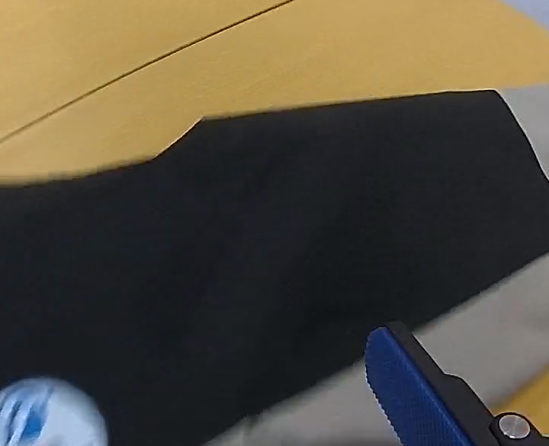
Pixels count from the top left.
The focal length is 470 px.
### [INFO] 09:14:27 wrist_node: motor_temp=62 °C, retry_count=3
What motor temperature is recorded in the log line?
62 °C

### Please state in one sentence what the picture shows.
The picture shows a piece of black and grey material, apparently fabric, lying on a yellow surface, with part of a blue and black gripper visible at the lower right.

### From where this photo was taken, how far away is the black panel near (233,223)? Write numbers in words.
Twenty-five centimetres.

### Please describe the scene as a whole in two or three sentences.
A large black piece of what appears to be fabric, with grey sections along its lower and right sides, lies on a yellow surface marked by a thin dark line. A blue-padded gripper finger with a black mount and a metallic fastener enters from the lower right. A blurry, rounded white and blue object is partly visible at the lower left.

